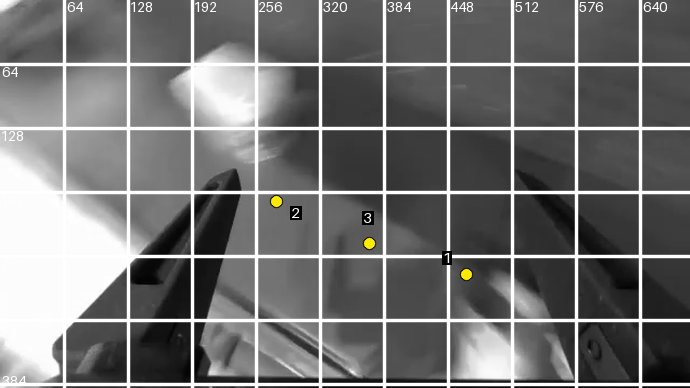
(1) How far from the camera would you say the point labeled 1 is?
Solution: 0.33 meters.
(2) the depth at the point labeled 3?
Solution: I'd estimate 0.34 meters.
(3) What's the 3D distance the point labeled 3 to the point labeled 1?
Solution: Best guess: 0.09 meters.
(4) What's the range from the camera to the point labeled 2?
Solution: The point labeled 2 sits about 0.37 meters away.
